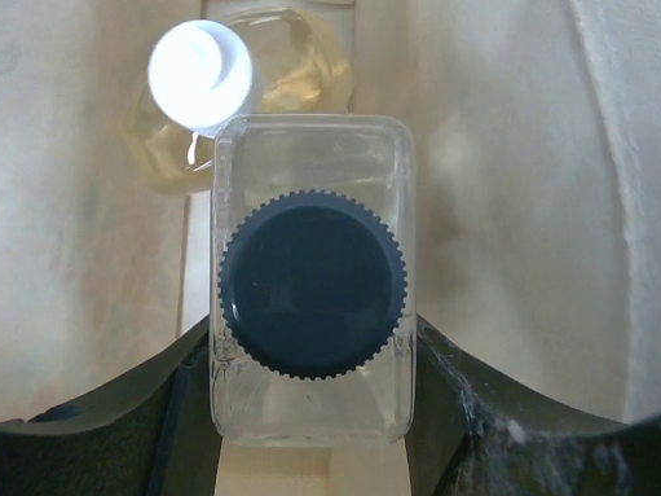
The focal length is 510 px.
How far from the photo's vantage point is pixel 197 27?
0.14 m

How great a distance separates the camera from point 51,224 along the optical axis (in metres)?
0.19

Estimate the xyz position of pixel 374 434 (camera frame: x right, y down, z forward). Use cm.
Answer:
(0.9, 3.9, 10.5)

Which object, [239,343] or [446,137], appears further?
[446,137]

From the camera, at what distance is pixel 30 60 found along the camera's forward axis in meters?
0.16

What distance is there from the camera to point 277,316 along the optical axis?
92 millimetres

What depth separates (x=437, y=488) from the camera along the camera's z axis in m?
0.10

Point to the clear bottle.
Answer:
(312, 216)

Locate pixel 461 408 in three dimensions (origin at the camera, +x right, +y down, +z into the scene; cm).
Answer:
(2.1, 2.6, 8.3)

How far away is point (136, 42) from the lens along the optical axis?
8.48 inches

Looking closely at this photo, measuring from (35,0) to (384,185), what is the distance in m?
0.14

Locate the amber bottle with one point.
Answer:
[287,61]

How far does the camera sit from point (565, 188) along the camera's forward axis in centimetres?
10.9

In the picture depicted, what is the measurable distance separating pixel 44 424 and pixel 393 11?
18.7cm

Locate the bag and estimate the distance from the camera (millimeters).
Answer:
(16, 197), 169 millimeters

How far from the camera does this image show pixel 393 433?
106mm

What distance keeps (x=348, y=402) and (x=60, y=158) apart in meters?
0.15

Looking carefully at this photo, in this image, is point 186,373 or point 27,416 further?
point 27,416

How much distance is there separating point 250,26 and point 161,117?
4.4 centimetres

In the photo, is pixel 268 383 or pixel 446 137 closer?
pixel 268 383
